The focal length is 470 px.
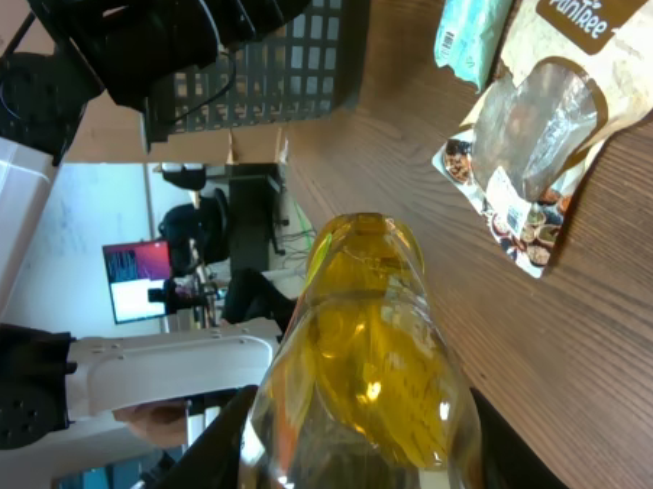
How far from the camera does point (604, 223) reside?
305 mm

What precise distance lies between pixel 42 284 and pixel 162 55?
480.3cm

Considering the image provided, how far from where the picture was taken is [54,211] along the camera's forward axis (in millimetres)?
4557

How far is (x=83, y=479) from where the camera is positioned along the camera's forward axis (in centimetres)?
372.9

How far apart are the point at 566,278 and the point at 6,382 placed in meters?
0.45

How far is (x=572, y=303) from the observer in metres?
0.34

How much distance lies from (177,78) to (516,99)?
0.37 metres

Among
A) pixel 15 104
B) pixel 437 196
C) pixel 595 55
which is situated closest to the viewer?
pixel 595 55

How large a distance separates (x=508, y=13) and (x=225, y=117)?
34.9cm

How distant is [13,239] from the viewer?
37.9 centimetres

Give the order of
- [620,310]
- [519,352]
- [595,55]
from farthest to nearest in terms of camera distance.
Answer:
[519,352] → [620,310] → [595,55]

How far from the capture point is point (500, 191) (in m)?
0.35

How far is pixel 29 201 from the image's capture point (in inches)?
14.69

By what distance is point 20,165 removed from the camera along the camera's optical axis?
36.1 cm

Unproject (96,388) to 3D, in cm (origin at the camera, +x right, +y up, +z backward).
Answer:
(-20.4, -12.9, -44.1)

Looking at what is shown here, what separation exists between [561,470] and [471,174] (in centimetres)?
25.9

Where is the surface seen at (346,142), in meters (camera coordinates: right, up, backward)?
(0.033, 0.156, -0.714)

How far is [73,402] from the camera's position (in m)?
0.43

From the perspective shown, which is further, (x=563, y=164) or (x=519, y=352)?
(x=519, y=352)

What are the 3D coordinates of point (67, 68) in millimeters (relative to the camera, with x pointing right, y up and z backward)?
(-179, 123, -343)

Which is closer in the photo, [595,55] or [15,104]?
[595,55]

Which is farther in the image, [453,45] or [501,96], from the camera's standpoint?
[453,45]

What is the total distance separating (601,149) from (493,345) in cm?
21.0
